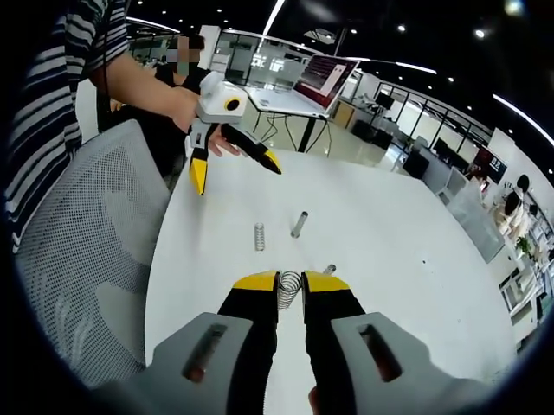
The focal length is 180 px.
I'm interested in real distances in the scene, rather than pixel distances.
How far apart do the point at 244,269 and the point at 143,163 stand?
0.263m

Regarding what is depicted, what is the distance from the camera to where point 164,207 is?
1.048ft

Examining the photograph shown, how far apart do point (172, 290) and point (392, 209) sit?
70.6cm

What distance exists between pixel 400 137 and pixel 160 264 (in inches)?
225.06

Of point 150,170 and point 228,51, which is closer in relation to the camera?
point 150,170

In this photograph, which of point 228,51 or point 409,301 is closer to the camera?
point 409,301

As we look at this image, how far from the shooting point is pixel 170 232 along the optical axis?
273mm

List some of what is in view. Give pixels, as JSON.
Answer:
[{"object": "small coiled wire spring", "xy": [289, 289]}]

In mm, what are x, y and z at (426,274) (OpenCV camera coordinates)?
(401, 211, 369)

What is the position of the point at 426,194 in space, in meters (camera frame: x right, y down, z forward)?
(0.970, -0.039, 0.977)

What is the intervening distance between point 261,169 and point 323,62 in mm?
621

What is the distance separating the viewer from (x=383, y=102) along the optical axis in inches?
159.13

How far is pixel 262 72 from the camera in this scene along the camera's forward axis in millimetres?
4088

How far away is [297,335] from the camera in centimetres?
20.2

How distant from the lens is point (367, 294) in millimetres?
286

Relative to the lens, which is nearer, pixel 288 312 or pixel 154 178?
pixel 288 312

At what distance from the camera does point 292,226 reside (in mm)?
383

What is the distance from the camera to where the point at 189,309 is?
0.187m
